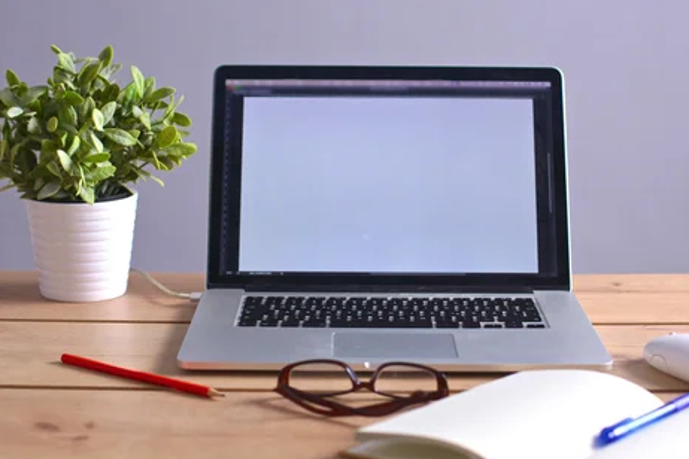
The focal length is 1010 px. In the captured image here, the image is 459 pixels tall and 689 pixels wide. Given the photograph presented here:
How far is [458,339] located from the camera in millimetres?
1021

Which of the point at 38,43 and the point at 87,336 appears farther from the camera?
the point at 38,43

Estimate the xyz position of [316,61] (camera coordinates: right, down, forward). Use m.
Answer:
(-0.06, -0.38, 2.30)

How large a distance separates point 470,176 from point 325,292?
0.72 feet

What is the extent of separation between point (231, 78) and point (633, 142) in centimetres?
145

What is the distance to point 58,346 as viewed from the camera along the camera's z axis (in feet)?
3.37

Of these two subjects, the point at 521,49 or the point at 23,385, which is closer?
the point at 23,385

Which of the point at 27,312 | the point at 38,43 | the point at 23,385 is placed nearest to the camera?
the point at 23,385

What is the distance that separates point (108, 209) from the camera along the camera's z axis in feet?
3.77

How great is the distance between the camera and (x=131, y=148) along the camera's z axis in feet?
3.87

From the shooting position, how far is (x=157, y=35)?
7.51ft

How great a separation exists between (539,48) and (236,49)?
693 millimetres

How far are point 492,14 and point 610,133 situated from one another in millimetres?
397

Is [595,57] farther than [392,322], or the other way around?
[595,57]

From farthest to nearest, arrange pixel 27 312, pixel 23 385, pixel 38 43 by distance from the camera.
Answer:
pixel 38 43
pixel 27 312
pixel 23 385

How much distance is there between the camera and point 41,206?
3.74 ft

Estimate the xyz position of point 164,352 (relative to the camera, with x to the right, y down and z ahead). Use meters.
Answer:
(-0.18, 0.12, 1.02)

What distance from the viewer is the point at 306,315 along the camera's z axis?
1.09m

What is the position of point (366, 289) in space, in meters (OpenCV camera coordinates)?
(0.03, 0.07, 1.18)

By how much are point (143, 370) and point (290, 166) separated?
34cm

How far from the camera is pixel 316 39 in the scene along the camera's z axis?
2305mm

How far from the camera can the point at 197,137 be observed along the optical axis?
234cm

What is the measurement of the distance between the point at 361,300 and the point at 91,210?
321 millimetres
